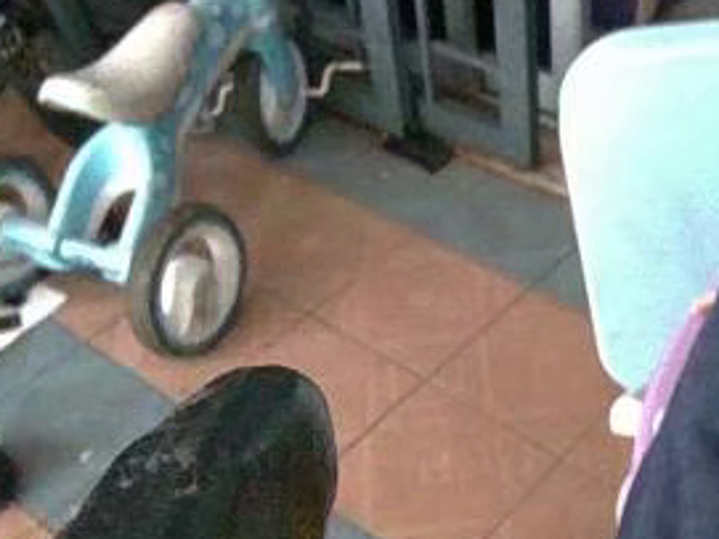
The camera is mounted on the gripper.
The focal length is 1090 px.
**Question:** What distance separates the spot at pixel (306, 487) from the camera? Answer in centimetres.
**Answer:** 9.6 cm

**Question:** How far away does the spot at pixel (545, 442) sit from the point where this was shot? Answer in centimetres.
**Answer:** 104.5 cm

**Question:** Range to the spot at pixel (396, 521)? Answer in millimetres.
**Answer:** 1009 mm

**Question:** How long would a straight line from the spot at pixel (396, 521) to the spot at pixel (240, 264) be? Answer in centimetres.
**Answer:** 35.0 cm

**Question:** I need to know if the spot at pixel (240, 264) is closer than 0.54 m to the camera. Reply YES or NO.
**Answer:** NO

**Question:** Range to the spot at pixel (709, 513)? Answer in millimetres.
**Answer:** 216 mm

